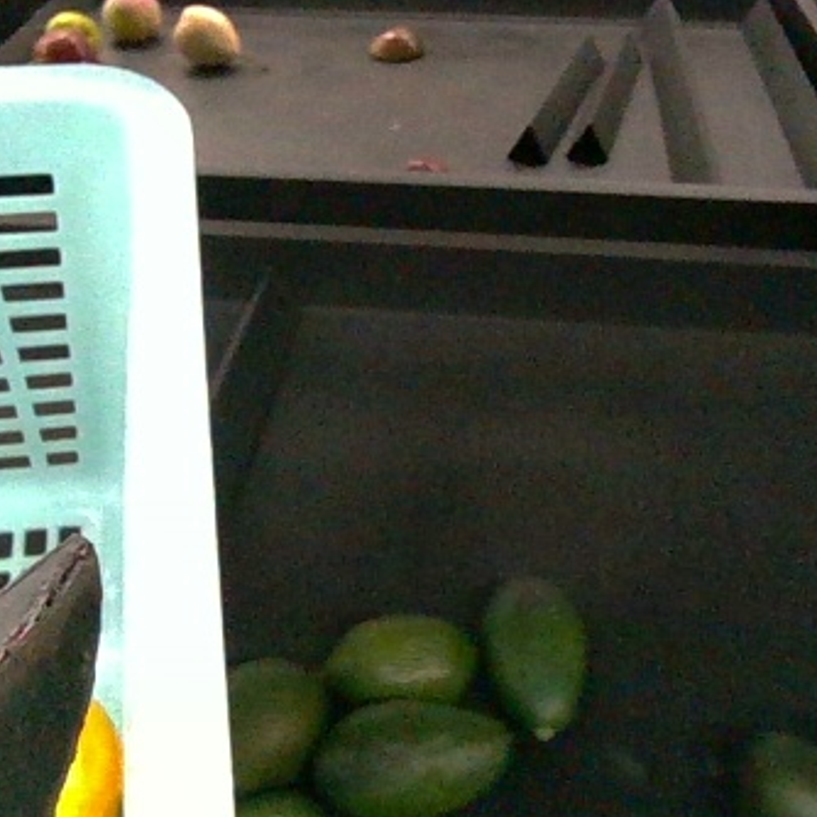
Question: As viewed from the wrist camera, by how much is the avocado at pixel [412, 761] above or below the gripper's line? [inches] Round it. Positive means up.
Answer: -13

Question: Along the gripper's forward direction, how far do the fingertips have left to the avocado at pixel [412, 761]? [inches] Round it.
Answer: 9

Question: to reach the avocado at pixel [412, 761] do the jaws go right? (yes/no)
Answer: no

